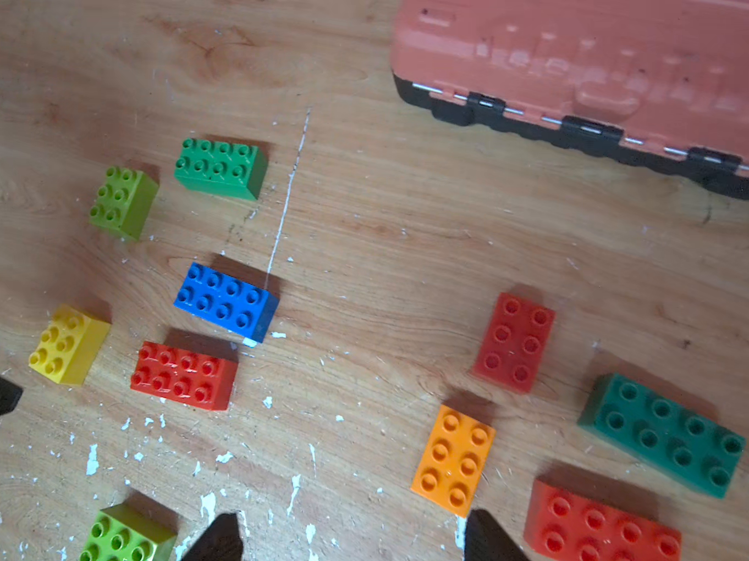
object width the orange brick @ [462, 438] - 0.031m
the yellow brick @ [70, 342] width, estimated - 0.041m
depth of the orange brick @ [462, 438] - 0.205m
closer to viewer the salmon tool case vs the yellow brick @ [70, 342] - the salmon tool case
